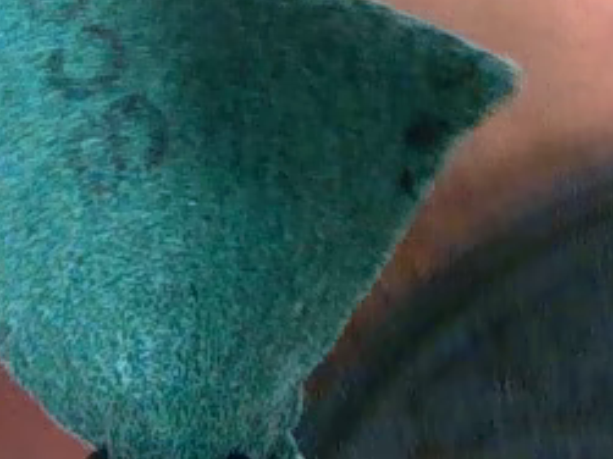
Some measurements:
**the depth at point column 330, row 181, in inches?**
3.5 in or so.

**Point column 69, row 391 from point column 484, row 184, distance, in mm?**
175 mm or so.

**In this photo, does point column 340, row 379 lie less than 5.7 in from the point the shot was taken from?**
no

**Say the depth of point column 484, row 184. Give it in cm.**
Estimated at 23.8 cm.

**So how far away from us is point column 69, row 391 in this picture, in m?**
Somewhere near 0.082 m.

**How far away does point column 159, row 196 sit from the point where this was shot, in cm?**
Estimated at 8.3 cm.

